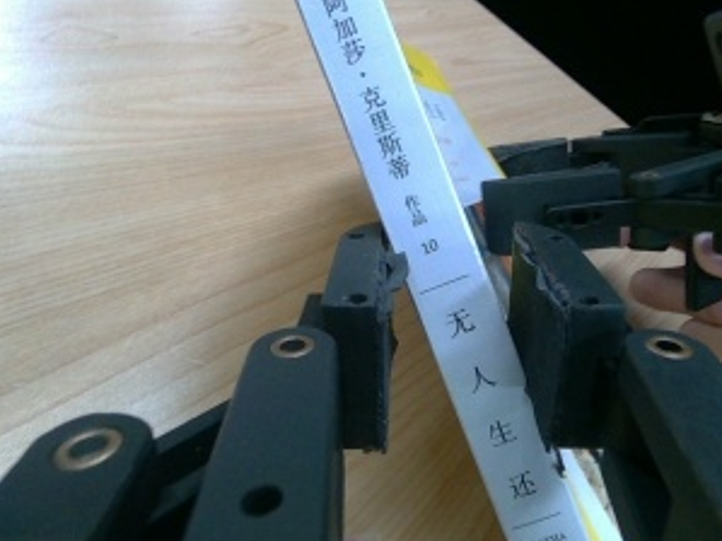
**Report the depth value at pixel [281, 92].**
27.8 cm

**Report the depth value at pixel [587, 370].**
7.7 cm

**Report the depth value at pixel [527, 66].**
40.7 cm

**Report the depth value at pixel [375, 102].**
10.6 cm

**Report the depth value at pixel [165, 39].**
27.5 cm

